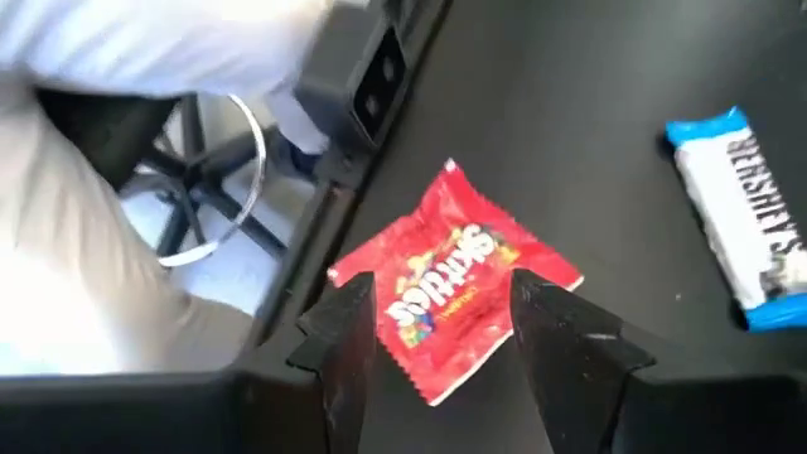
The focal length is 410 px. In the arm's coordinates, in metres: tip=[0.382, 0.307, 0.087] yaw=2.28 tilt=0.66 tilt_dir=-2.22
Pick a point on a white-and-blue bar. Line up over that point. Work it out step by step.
White-and-blue bar: at (747, 218)
Where the gripper would land: (452, 313)
Offset right in the picture ≈ 0.124 m
Offset up in the picture ≈ 0.039 m
Picture right, in the arm's axes = (cos(yaw), sin(yaw)) = (cos(2.28), sin(2.28)) = (-0.651, 0.759)
Picture up, in the arm's axes = (-sin(yaw), cos(yaw)) = (-0.759, -0.651)
Move = offset right × picture right + offset up × picture up = 0.124 × (-0.651, 0.759) + 0.039 × (-0.759, -0.651) = (-0.110, 0.069) m
New position = tip + move = (0.382, 0.307) + (-0.110, 0.069) = (0.272, 0.376) m
Distance to move = √((-0.110)² + 0.069²) = 0.130 m
Lined up to begin with (within 0.02 m)? 0.130 ≥ 0.02, so no
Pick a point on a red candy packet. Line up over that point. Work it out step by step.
Red candy packet: at (457, 284)
Where the gripper would land: (452, 313)
Offset right in the picture ≈ 0.003 m
Offset up in the picture ≈ 0.012 m
Picture right, in the arm's axes = (cos(yaw), sin(yaw)) = (cos(2.28), sin(2.28)) = (-0.651, 0.759)
Picture up, in the arm's axes = (-sin(yaw), cos(yaw)) = (-0.759, -0.651)
Move = offset right × picture right + offset up × picture up = 0.003 × (-0.651, 0.759) + 0.012 × (-0.759, -0.651) = (-0.011, -0.006) m
New position = tip + move = (0.382, 0.307) + (-0.011, -0.006) = (0.371, 0.301) m
Distance to move = √((-0.011)² + (-0.006)²) = 0.013 m
Lined up to begin with (within 0.02 m)? 0.013 < 0.02, so yes
